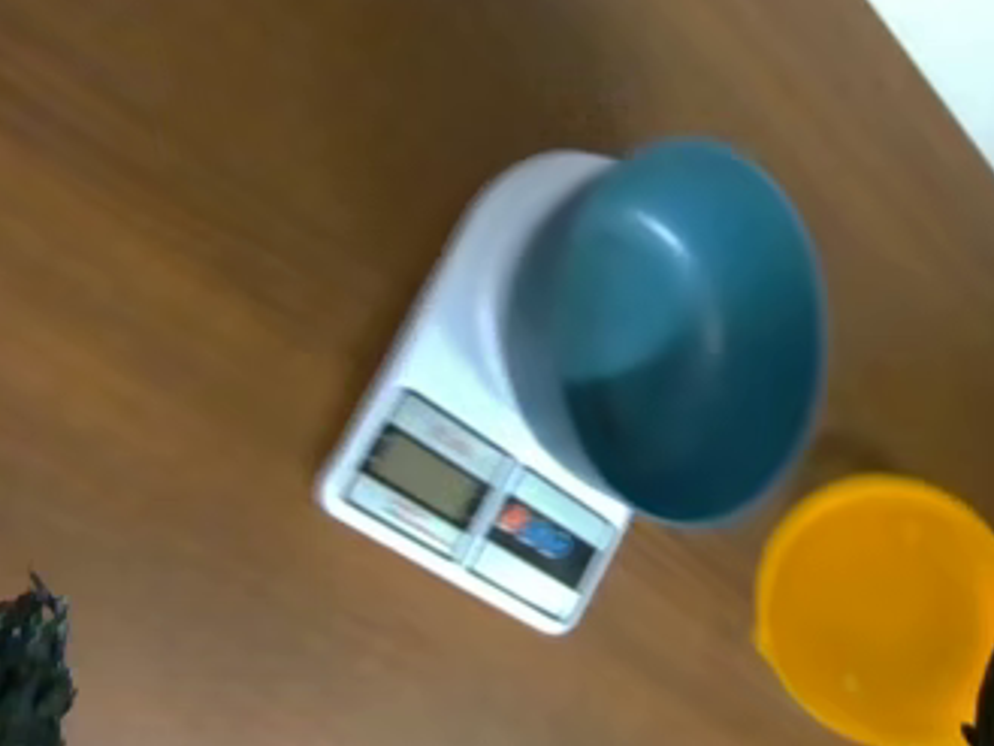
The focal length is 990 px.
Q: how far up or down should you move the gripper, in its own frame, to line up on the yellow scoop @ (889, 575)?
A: It's 10 centimeters down.
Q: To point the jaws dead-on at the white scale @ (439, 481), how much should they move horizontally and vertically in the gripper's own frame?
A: Go 4 centimeters left and 19 centimeters down.
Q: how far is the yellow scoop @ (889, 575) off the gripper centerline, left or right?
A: I'd say 9 centimeters right.
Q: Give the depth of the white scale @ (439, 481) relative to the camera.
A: That's 44 centimeters.
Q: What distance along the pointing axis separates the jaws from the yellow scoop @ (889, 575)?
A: 13 centimeters ahead.
